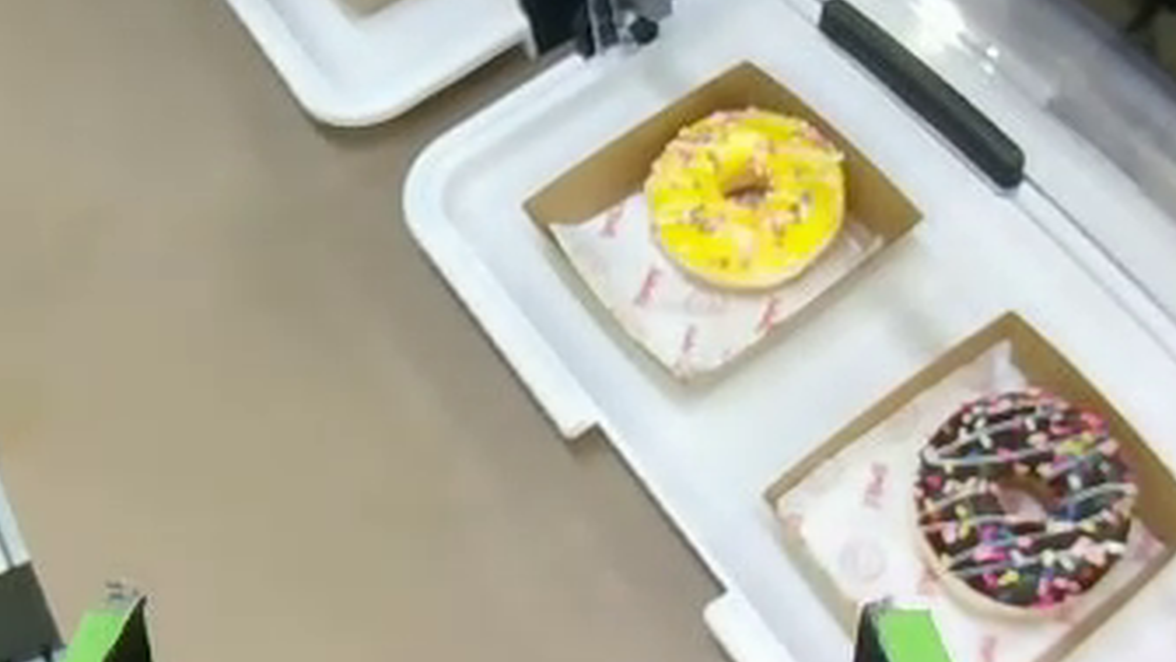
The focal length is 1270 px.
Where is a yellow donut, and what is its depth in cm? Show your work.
Location: (743, 190)
Edge pixels: (645, 199), (845, 199)
Size in pixels = 845 - 645 = 200 px
True size ≈ 9.5 cm
Depth = focal length · true size / size in pixels = 1270 · 9.5 / 200 = 60.3 cm
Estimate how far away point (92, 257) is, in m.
0.701
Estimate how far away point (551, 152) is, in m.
0.643
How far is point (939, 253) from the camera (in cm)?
57.1
